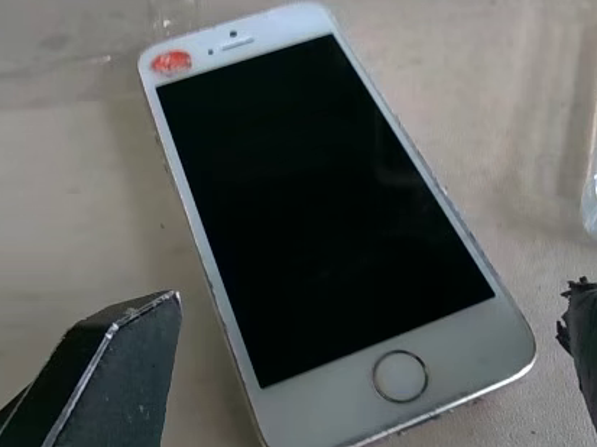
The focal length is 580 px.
What's the depth of the white smartphone in this frame, in cm?
~11.1 cm

Tell me the width of the white smartphone in the real world. Answer in cm.
~5.3 cm

